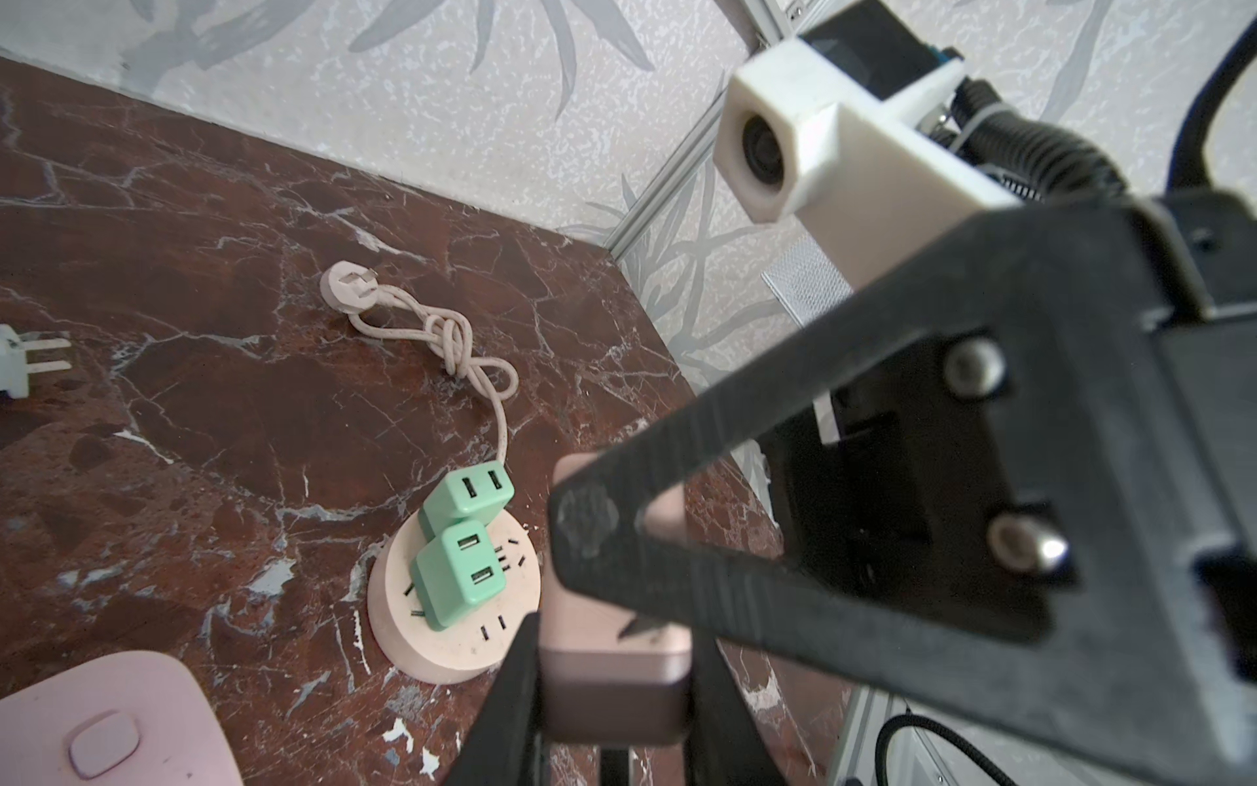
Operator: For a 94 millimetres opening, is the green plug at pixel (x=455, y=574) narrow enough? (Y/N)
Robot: Y
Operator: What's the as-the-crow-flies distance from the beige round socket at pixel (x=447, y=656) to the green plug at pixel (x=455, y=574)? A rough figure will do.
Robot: About 54 millimetres
